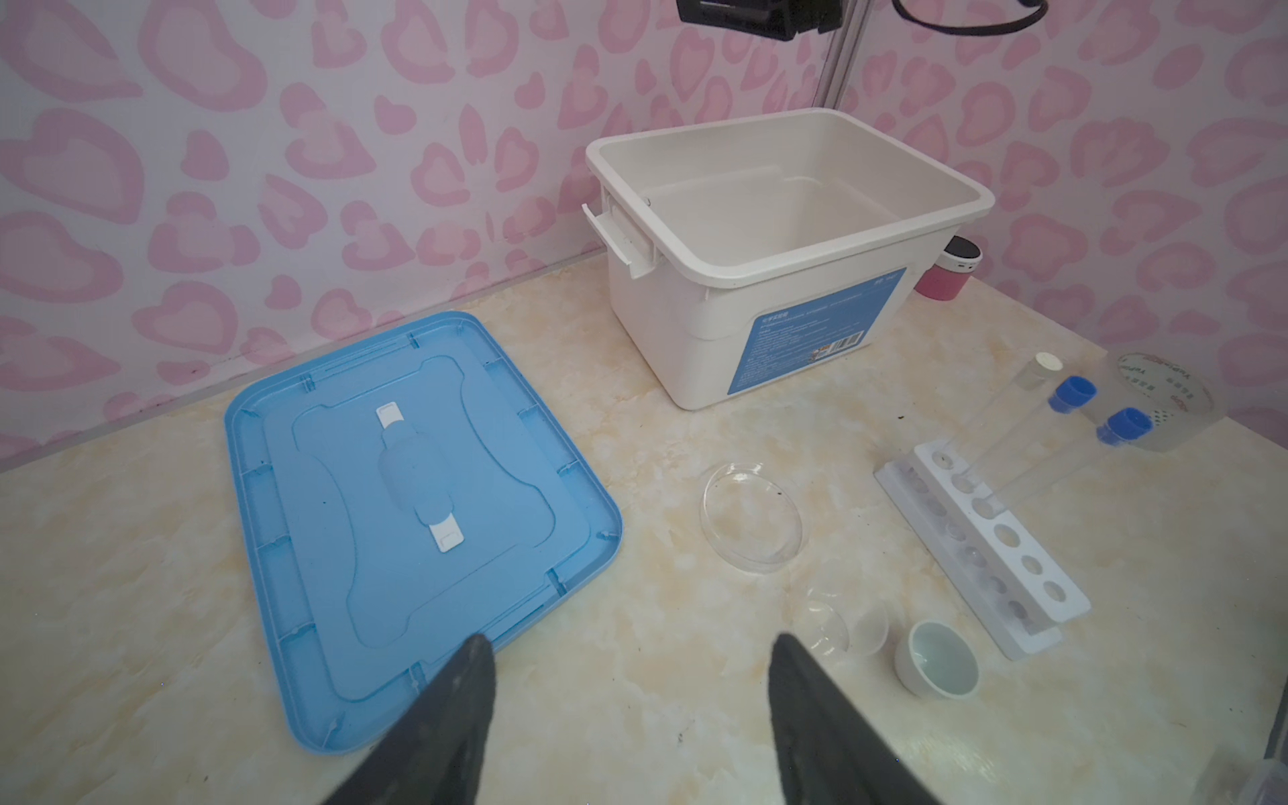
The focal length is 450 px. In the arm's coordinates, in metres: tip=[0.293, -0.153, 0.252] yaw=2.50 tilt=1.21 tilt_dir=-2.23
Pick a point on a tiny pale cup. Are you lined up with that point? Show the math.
Tiny pale cup: at (938, 658)
Where the gripper would land, going straight down: (602, 783)
Offset right in the picture ~ 0.229 m
Offset up in the picture ~ 0.060 m
Picture right, in the arm's axes = (cos(yaw), sin(yaw)) = (cos(2.50), sin(2.50)) = (-0.801, 0.598)
Picture up, in the arm's axes = (-sin(yaw), cos(yaw)) = (-0.598, -0.801)
Move = offset right * picture right + offset up * picture up = 0.229 * (-0.801, 0.598) + 0.060 * (-0.598, -0.801) = (-0.219, 0.089) m
Target = tip + move = (0.293, -0.153) + (-0.219, 0.089) = (0.074, -0.064) m
Length of the move = sqrt((-0.219)**2 + 0.089**2) = 0.236 m
Lined up (within 0.02 m)? 0.236 >= 0.02, so no
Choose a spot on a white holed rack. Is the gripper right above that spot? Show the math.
White holed rack: at (1003, 544)
Where the gripper would land, going straight down: (602, 783)
Offset right in the picture ~ 0.291 m
Offset up in the picture ~ 0.123 m
Picture right, in the arm's axes = (cos(yaw), sin(yaw)) = (cos(2.50), sin(2.50)) = (-0.801, 0.598)
Picture up, in the arm's axes = (-sin(yaw), cos(yaw)) = (-0.598, -0.801)
Move = offset right * picture right + offset up * picture up = 0.291 * (-0.801, 0.598) + 0.123 * (-0.598, -0.801) = (-0.307, 0.075) m
Target = tip + move = (0.293, -0.153) + (-0.307, 0.075) = (-0.014, -0.078) m
Length of the move = sqrt((-0.307)**2 + 0.075**2) = 0.316 m
Lined up (within 0.02 m)? 0.316 >= 0.02, so no
